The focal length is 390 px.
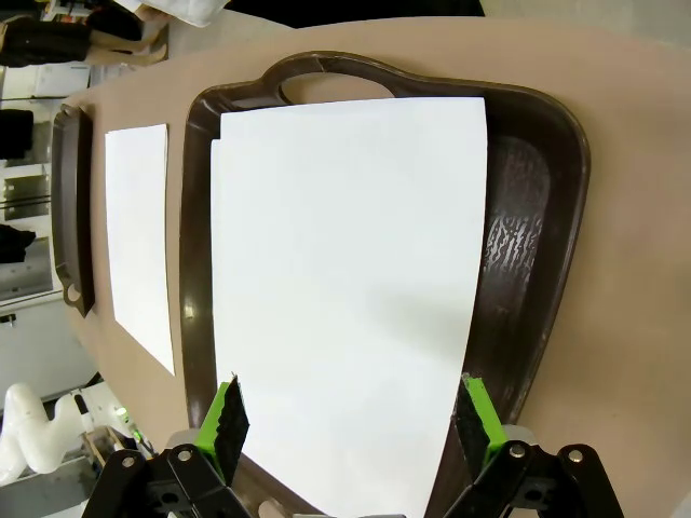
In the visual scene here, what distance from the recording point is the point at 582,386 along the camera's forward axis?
16.1 centimetres

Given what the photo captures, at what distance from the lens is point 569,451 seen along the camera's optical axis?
0.082 meters

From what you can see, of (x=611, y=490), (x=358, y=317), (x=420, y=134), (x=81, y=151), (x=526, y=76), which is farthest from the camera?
(x=81, y=151)

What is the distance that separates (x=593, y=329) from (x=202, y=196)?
0.959 feet

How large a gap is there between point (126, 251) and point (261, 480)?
1.129ft

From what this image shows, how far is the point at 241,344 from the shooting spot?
31.7 centimetres

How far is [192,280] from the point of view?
0.326 m

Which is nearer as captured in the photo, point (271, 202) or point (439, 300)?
point (439, 300)

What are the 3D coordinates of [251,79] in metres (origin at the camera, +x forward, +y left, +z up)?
(0.268, 0.074, 0.146)

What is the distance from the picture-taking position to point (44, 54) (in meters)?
1.312

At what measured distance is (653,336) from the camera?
13.6 cm

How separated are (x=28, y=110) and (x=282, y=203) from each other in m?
4.239

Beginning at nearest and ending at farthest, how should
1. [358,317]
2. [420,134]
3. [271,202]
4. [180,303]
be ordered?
[420,134], [358,317], [271,202], [180,303]

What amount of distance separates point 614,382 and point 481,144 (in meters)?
0.130

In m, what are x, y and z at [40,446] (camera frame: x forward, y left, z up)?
(0.661, 0.748, -0.427)

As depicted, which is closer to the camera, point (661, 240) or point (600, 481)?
point (600, 481)

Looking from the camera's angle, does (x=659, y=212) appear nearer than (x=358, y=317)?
Yes

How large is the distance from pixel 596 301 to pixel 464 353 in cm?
7.2

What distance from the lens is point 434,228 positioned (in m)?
0.190

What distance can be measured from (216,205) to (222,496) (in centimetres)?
26.2

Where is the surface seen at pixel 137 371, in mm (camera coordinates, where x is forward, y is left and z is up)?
(536, 330, -158)

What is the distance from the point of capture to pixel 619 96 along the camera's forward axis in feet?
0.429

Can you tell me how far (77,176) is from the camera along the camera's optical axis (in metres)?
0.533
